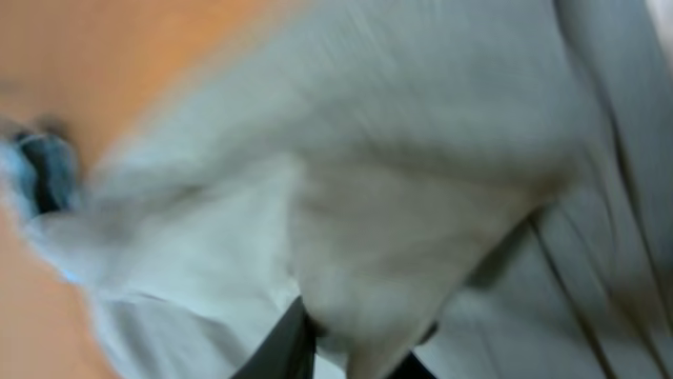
For the fingertips to be even with the grey cloth seen at (330, 180), the arm must advance 6.5 cm.
Measured in the wrist cam image, the grey cloth seen at (330, 180)'s vertical distance from the end effector's aim line is 1.2 cm up.
